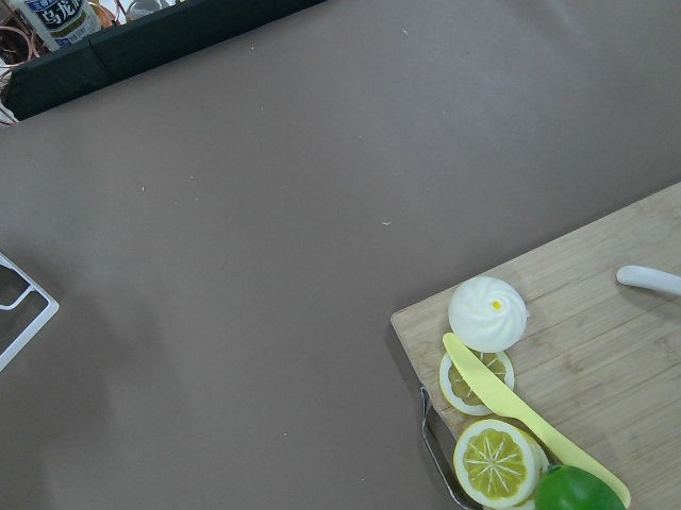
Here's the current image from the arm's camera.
How far from the camera would you say point (461, 464) is? -> Approximately 353 mm.
Quick one: depth of point (333, 46)? -> Maybe 519 mm.
In this photo, does point (378, 311) lie less than 600 mm from the point the shot was taken from? -> yes
Tell me how far it is between point (338, 367) and point (378, 311). -> About 58 mm apart.
In this picture, how far from the camera is point (292, 443)? -> Somewhere near 394 mm.
